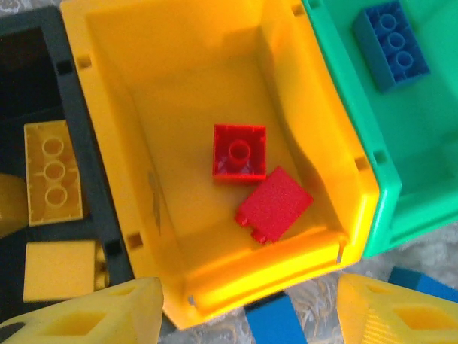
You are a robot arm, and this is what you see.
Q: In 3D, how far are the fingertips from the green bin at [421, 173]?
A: Something like 199 millimeters.
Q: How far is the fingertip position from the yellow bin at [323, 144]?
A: approx 100 millimeters
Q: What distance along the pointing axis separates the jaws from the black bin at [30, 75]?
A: It's 110 millimeters.
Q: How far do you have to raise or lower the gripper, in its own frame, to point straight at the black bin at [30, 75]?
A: Move 54 millimeters up.
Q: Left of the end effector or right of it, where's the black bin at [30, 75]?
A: For the black bin at [30, 75], it's left.
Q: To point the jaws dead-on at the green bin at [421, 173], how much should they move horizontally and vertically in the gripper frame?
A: You'd move 137 millimeters right and 22 millimeters down.
